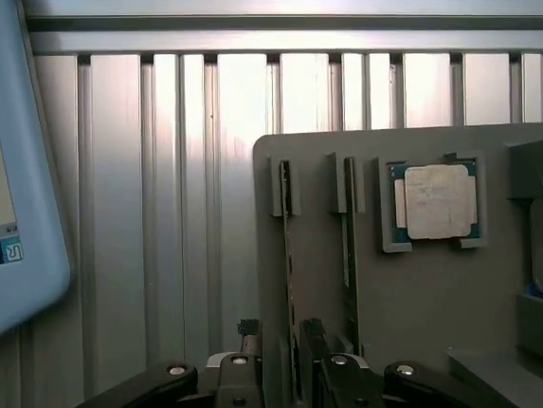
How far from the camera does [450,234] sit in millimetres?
223

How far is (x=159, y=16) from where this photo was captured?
0.232m

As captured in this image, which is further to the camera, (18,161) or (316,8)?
(316,8)

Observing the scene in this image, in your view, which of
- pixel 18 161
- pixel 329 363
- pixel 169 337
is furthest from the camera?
pixel 169 337

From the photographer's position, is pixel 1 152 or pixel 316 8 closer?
pixel 1 152

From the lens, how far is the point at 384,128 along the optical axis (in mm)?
241

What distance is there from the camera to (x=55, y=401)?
228mm

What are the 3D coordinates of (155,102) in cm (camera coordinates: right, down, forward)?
(-7.3, -6.5, 23.4)

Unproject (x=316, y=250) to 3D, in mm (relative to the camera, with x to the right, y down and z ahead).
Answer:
(27, 28, 231)

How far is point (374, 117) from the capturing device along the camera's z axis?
9.51 inches

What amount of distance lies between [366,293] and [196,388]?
0.522 feet

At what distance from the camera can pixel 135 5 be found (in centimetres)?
23.0

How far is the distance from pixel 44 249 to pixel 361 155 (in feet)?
0.622

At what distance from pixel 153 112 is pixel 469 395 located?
0.712ft

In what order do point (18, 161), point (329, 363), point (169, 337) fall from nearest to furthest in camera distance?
point (329, 363) < point (18, 161) < point (169, 337)

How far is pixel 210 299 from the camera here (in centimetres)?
23.5

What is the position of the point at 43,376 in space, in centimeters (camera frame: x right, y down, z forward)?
(-14.3, 10.8, 22.8)

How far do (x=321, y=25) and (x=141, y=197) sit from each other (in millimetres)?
161

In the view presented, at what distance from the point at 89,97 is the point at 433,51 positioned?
22.5 cm

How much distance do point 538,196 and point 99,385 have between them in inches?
11.31

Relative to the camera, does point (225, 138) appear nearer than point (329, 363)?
No

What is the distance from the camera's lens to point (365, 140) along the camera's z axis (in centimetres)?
23.4

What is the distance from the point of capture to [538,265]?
8.95 inches
